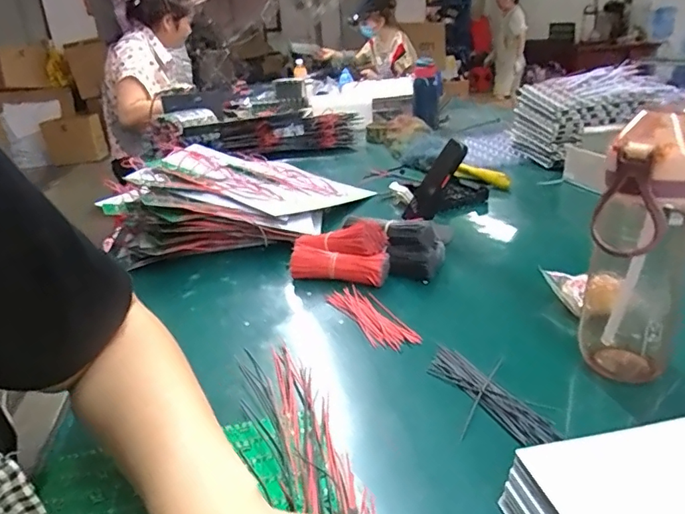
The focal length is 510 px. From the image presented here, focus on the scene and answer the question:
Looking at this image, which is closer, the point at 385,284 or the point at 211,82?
the point at 385,284

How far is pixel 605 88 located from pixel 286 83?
1378 millimetres

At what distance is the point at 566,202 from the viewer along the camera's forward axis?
3.143 feet

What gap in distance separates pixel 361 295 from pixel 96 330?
1.073 ft

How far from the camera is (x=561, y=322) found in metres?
0.555

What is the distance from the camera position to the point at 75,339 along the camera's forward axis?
280 mm

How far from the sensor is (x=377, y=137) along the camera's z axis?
1384mm

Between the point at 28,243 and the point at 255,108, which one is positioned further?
the point at 255,108

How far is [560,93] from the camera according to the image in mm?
1063

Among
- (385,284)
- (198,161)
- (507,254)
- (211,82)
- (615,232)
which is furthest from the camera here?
(211,82)

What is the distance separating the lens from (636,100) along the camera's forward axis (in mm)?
1006

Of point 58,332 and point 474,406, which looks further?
point 474,406

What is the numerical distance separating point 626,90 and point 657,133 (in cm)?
78.9

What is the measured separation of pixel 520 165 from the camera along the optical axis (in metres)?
1.118

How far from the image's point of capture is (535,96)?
1101mm

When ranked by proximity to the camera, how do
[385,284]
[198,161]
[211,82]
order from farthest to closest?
[211,82]
[198,161]
[385,284]

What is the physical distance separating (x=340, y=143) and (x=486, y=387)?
3.262ft

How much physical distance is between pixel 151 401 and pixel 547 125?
0.974 metres

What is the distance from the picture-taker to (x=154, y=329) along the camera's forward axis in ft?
1.183

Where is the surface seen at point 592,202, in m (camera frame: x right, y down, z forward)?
(0.441, -0.097, 0.897)

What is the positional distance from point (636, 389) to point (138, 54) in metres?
1.935

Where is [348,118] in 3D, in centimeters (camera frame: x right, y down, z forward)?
(1.5, -36.9, 135.2)

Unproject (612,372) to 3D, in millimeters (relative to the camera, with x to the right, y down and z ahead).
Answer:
(233, 99, 438)
